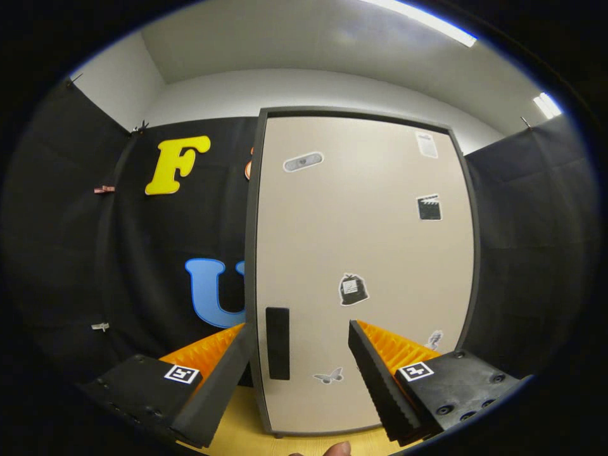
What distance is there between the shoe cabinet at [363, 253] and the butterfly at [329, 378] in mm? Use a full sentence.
The actual distance between the shoe cabinet at [363, 253] and the butterfly at [329, 378] is close to 234 millimetres.
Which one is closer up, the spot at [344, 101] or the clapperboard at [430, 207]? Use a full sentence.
Comparing how far the spot at [344, 101] and the clapperboard at [430, 207] are from the camera, the nearer is the clapperboard at [430, 207].
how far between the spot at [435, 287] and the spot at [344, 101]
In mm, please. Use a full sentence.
The 3D distance between the spot at [435, 287] and the spot at [344, 101] comes to 1140 millimetres.
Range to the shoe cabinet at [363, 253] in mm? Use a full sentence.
The camera's distance to the shoe cabinet at [363, 253] comes out to 270 millimetres.
